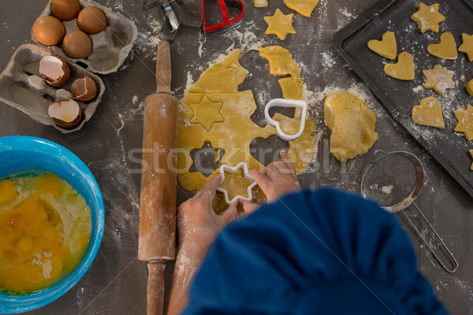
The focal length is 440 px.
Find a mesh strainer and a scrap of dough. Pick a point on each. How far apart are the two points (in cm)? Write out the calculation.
Mesh strainer: at (402, 194), depth ~ 68.2 cm
Scrap of dough: at (232, 124), depth ~ 66.7 cm
Gap across the image ~ 28.1 cm
Depth gap = 68.2 - 66.7 = 1.5 cm
Total distance = sqrt(gap across the image**2 + depth gap**2) = sqrt(28.1**2 + 1.5**2) = 28.1 cm
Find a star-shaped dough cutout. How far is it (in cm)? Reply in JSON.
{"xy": [206, 113], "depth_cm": 66.4}
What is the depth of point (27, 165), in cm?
61.2
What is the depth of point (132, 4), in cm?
69.5
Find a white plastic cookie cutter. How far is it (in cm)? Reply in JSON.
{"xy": [286, 105], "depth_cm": 67.8}
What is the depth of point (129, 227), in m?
0.65
